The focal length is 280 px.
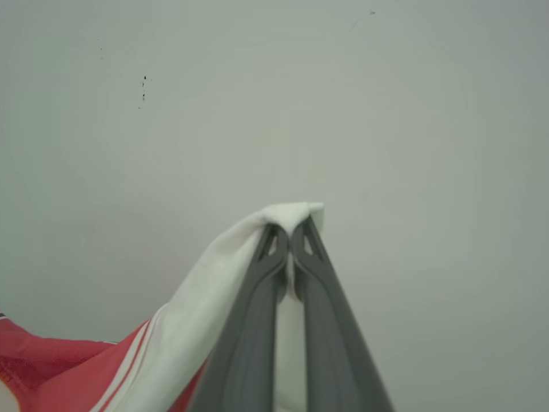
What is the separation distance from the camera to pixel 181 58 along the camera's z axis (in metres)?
0.420

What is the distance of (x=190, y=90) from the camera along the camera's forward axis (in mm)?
422

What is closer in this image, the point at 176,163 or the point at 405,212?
the point at 405,212

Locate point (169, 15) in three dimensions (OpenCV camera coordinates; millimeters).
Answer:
(-160, -291, 422)

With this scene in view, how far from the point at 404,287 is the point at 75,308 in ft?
1.996

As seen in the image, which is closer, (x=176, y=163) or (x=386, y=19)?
(x=386, y=19)

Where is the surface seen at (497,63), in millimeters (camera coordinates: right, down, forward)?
(267, -171, 311)

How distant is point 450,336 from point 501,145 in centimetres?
25.8

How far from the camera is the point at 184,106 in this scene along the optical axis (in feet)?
1.405

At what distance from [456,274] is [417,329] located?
0.301 ft

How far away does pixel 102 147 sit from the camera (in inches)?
19.05

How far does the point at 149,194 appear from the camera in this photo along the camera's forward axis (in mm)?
470

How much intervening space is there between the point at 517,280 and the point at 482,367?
12.6 centimetres

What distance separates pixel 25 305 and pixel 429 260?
799 millimetres

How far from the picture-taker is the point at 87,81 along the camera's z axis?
1.558 feet

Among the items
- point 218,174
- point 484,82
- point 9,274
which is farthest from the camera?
point 9,274

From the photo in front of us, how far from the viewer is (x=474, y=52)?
1.041 feet

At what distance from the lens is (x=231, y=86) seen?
40.7 cm

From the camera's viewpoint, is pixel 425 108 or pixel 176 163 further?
pixel 176 163

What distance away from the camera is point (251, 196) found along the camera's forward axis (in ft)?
1.378

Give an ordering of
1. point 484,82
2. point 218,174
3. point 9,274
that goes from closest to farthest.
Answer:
point 484,82 → point 218,174 → point 9,274

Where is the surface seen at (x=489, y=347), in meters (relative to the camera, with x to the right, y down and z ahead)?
(0.285, 0.188, 0.350)

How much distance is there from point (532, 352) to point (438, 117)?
0.333 meters
